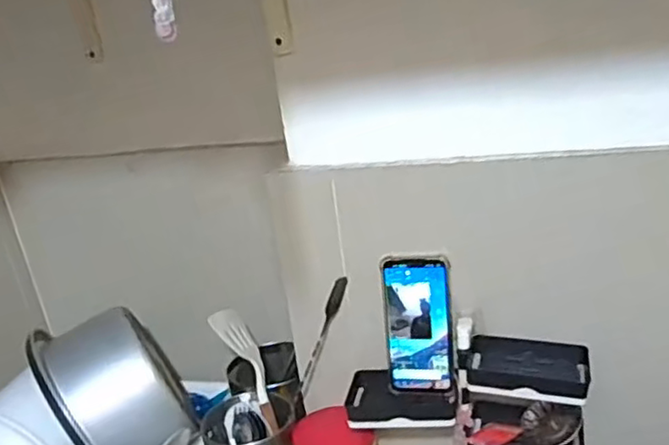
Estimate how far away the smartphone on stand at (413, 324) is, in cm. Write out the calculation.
Edge pixels: (414, 256), (423, 391)
Real size ~ 15.5 cm
Size in pixels = sqrt((423 - 414)**2 + (391 - 256)**2) = 135 px
Focal length ~ 660 px
Distance = focal length * real size / size in pixels = 660 * 15.5 / 135 = 75.8 cm
